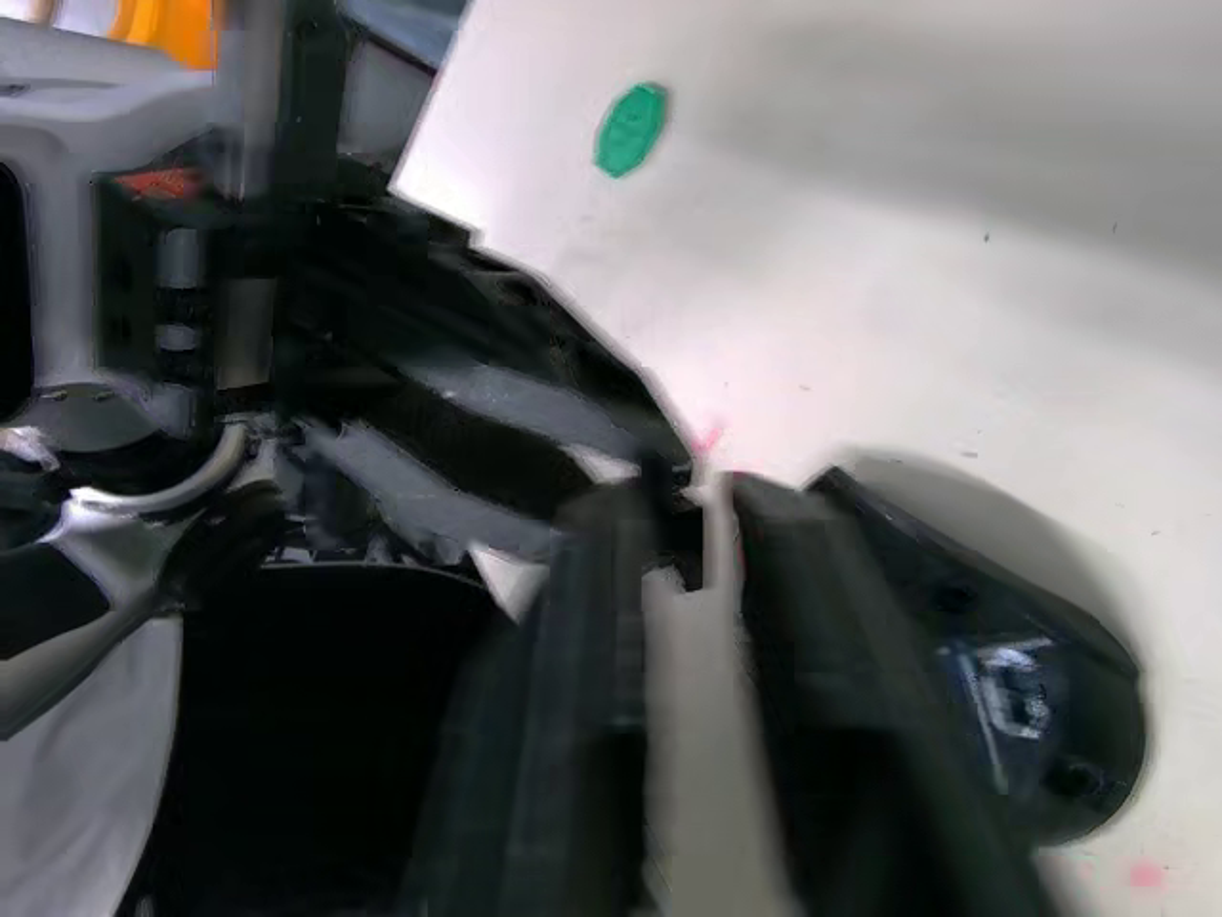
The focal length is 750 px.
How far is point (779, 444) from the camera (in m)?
0.248
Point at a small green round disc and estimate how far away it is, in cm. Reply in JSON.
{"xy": [631, 128], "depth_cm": 36.0}
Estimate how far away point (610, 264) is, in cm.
34.7
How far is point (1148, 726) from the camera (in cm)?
15.7
